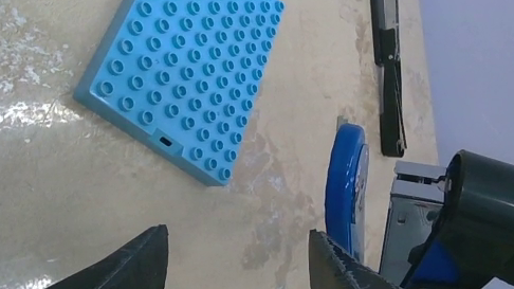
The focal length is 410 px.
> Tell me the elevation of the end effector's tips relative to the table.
about 0.141m
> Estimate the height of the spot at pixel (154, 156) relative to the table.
about 0.000m
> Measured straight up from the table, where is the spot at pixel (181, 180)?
about 0.000m
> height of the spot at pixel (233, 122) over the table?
about 0.019m
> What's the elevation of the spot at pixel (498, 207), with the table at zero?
about 0.221m
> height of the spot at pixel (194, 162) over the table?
about 0.019m
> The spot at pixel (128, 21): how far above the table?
about 0.019m
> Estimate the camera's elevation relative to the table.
about 0.243m
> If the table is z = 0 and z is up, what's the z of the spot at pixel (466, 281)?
about 0.205m
